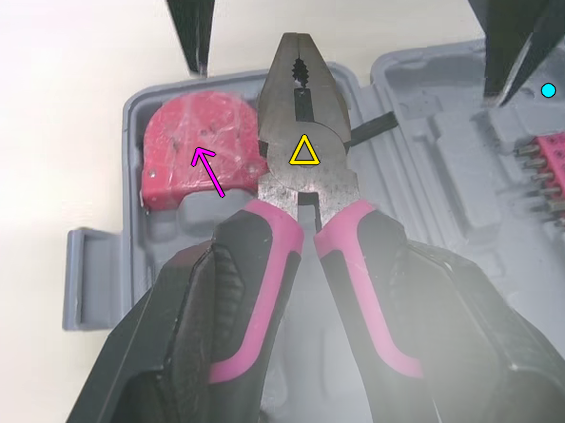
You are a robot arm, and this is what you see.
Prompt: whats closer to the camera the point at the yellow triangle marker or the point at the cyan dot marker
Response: The point at the yellow triangle marker

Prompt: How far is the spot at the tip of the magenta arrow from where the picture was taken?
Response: ~0.175 m

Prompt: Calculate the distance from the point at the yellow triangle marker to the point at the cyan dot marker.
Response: ~0.180 m

